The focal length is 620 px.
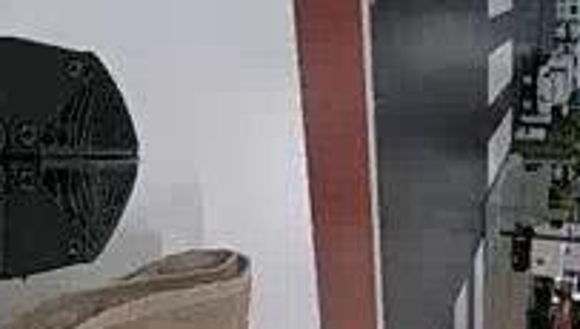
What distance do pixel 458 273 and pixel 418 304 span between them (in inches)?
50.72

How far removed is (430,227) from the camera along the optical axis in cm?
442.2

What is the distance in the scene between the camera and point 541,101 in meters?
8.965

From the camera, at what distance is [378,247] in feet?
11.235

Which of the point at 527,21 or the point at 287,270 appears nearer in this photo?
the point at 287,270

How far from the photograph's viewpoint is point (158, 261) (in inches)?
14.60

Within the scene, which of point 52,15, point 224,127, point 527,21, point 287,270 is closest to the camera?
point 52,15

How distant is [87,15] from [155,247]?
146mm

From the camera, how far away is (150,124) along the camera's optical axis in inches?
15.24

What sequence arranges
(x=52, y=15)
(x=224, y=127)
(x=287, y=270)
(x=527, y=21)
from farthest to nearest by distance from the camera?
(x=527, y=21) → (x=287, y=270) → (x=224, y=127) → (x=52, y=15)

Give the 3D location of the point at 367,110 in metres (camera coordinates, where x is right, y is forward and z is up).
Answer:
(0.402, 3.157, 0.278)

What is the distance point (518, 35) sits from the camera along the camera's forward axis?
27.711 feet

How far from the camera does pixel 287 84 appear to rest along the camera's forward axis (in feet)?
1.757

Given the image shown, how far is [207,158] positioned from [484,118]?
6209 millimetres

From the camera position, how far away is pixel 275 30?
0.513m

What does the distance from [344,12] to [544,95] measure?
7.048 m

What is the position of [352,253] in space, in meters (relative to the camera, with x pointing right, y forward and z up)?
(0.320, 3.086, -0.443)

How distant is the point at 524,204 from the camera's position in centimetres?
866.6

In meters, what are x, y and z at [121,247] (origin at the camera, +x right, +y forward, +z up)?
(-0.097, 0.371, -0.048)

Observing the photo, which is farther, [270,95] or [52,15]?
[270,95]

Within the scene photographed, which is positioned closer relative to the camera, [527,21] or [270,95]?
[270,95]

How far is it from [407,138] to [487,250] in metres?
3.429

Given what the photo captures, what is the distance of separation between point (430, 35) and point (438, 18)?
0.280 meters
